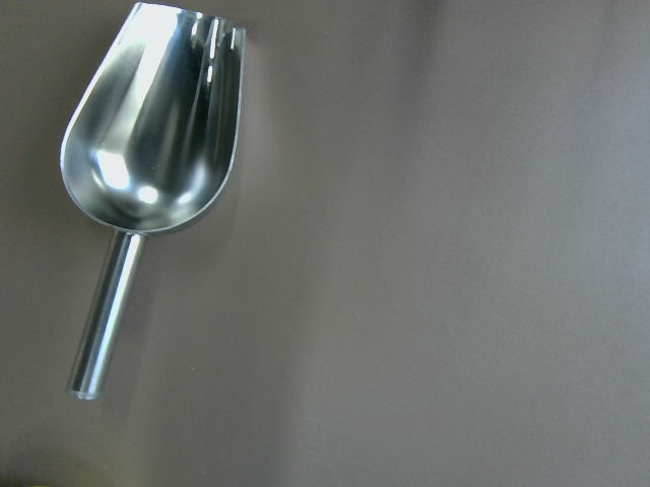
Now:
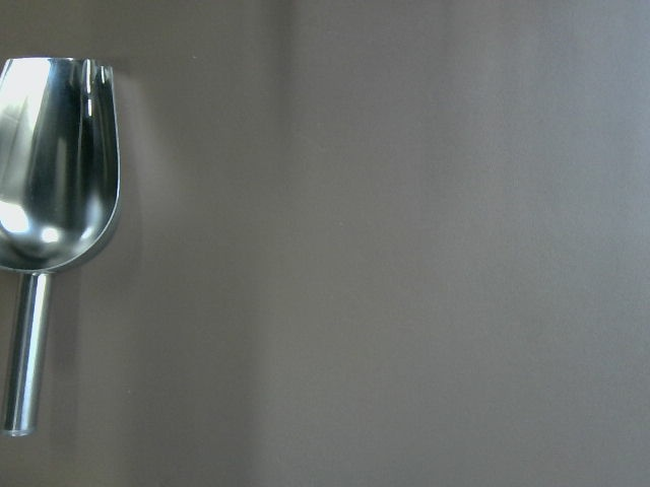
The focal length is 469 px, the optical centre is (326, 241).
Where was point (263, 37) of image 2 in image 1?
[403, 23]
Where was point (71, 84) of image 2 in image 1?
[195, 42]
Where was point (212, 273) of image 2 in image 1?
[306, 264]
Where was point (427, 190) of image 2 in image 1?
[549, 215]
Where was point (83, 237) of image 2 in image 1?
[185, 204]
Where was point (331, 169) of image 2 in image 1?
[450, 176]
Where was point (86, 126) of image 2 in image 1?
[203, 88]
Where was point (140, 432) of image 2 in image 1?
[204, 416]
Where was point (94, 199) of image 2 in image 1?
[201, 166]
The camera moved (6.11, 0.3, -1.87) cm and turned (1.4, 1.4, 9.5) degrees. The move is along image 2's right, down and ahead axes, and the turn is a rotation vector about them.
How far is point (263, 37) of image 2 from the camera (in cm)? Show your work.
Match in image 1: (403, 23)
Lens distortion: small
With the camera's turn undone = (403, 23) rotated by (-1.4, -1.4, -9.5) degrees = (355, 29)
Disparity in x = 355 - 263 = 92 px
Pixels from centre = 355 - 326 = 29 px
Depth = (focal length * move right - pixels from centre * move ahead) / disparity = (469 * 6.11 - 29 * (-1.87)) / 92 = (2865.59 - (-54.23)) / 92 = 2919.82 / 92 = 31.7 cm
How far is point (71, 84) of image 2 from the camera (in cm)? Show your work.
Match in image 1: (195, 42)
Lens distortion: small
With the camera's turn undone = (195, 42) rotated by (-1.4, -1.4, -9.5) degrees = (154, 79)
Disparity in x = 154 - 71 = 83 px
Pixels from centre = 154 - 326 = -172 px
Depth = (focal length * move right - pixels from centre * move ahead) / disparity = (469 * 6.11 - (-172) * (-1.87)) / 83 = (2865.59 - 321.64) / 83 = 2543.95 / 83 = 30.6 cm
